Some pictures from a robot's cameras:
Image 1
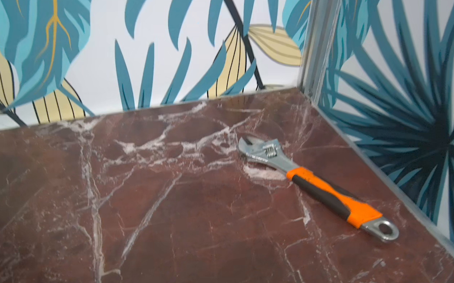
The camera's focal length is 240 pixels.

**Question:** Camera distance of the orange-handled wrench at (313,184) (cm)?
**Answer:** Depth: 27.4 cm.

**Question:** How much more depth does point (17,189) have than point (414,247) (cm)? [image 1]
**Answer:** Just about 6.1 cm.

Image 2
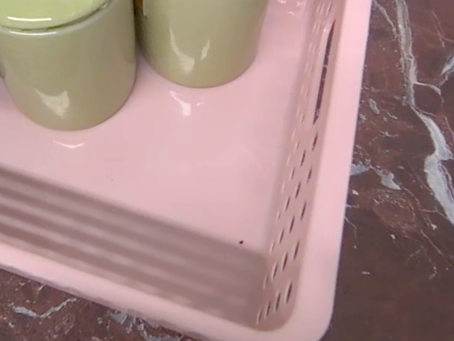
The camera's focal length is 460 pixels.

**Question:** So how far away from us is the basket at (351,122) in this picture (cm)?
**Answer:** Around 18.6 cm.

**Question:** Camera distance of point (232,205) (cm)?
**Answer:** That's 25.4 cm.

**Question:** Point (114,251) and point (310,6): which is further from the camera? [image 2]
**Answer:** It's point (310,6).

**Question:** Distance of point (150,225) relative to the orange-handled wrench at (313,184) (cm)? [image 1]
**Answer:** It comes to 18.5 cm.

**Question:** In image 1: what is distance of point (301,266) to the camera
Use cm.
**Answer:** Maybe 21.5 cm.

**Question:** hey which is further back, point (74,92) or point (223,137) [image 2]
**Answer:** That's point (223,137).

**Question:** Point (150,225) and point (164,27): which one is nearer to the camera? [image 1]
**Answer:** Point (150,225), by the look of it.

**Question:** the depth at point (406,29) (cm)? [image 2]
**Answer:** Depth: 32.4 cm.

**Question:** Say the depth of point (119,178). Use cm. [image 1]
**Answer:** That's 30.2 cm.

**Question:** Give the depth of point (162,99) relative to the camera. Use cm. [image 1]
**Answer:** 46.9 cm or so.

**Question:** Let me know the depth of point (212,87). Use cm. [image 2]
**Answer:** That's 28.4 cm.

